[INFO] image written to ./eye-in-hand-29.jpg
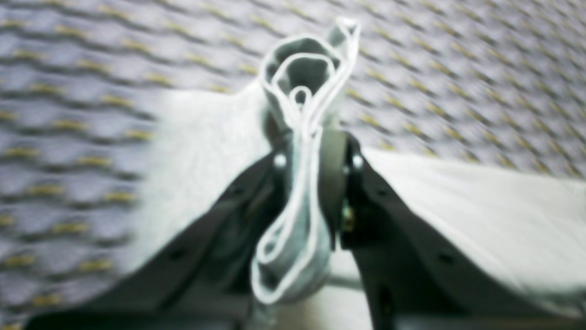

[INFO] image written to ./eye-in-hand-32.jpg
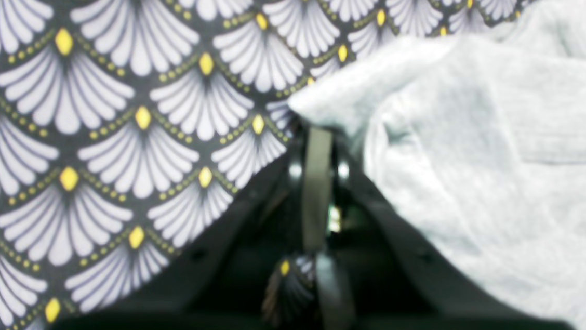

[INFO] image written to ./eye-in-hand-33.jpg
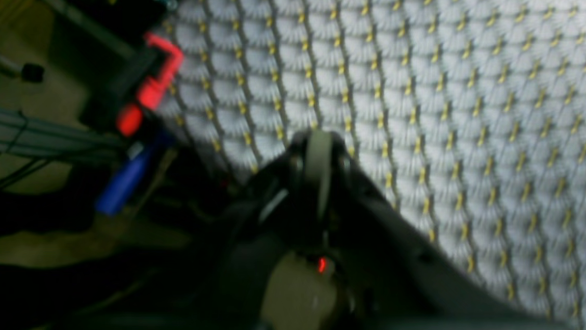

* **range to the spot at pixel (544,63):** 239 millimetres
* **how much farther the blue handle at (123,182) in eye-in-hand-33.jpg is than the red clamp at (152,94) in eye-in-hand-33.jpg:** 45 millimetres
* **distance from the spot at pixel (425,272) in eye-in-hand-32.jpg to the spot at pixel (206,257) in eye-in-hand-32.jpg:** 48 millimetres
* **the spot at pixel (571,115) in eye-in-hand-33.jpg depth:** 232 millimetres
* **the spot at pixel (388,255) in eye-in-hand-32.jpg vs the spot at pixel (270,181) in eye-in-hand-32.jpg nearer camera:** the spot at pixel (388,255) in eye-in-hand-32.jpg
